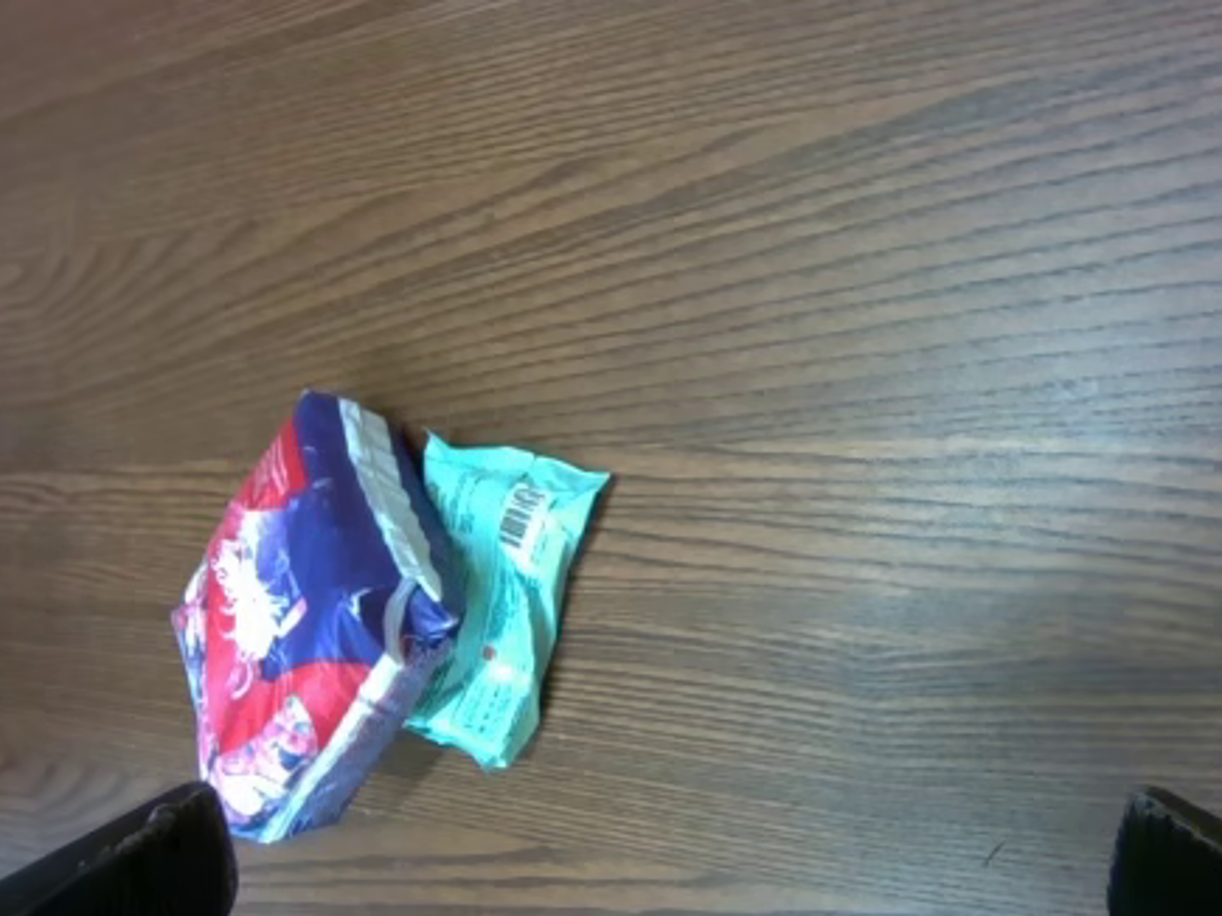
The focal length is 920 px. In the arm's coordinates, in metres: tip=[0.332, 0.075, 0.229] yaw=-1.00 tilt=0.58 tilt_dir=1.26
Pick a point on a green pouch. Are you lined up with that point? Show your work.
Green pouch: at (509, 495)
Going straight down, the gripper lands at: (934, 609)
Gap right in the picture: about -0.160 m
Gap up in the picture: about 0.038 m
Picture right, in the arm's axes = (cos(yaw), sin(yaw)) = (cos(-1.00), sin(-1.00)) = (0.540, -0.841)
Picture up, in the arm's axes = (-sin(yaw), cos(yaw)) = (0.841, 0.540)
Move = gap right * picture right + gap up * picture up = -0.160 * (0.540, -0.841) + 0.038 * (0.841, 0.540) = (-0.054, 0.155) m
Goal = tip + move = (0.332, 0.075) + (-0.054, 0.155) = (0.278, 0.230) m
Length of the move = sqrt((-0.054)^2 + 0.155^2) = 0.164 m
Lined up (within 0.02 m)? 0.164 >= 0.02, so no
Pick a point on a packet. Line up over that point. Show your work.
Packet: at (321, 602)
Going straight down, the gripper lands at: (934, 609)
Gap right in the picture: about -0.201 m
Gap up in the picture: about 0.000 m
Picture right, in the arm's axes = (cos(yaw), sin(yaw)) = (cos(-1.00), sin(-1.00)) = (0.540, -0.841)
Picture up, in the arm's axes = (-sin(yaw), cos(yaw)) = (0.841, 0.540)
Move = gap right * picture right + gap up * picture up = -0.201 * (0.540, -0.841) + 0.000 * (0.841, 0.540) = (-0.109, 0.169) m
Goal = tip + move = (0.332, 0.075) + (-0.109, 0.169) = (0.223, 0.244) m
Length of the move = sqrt((-0.109)^2 + 0.169^2) = 0.201 m
Lined up to begin with (within 0.02 m)? 0.201 >= 0.02, so no
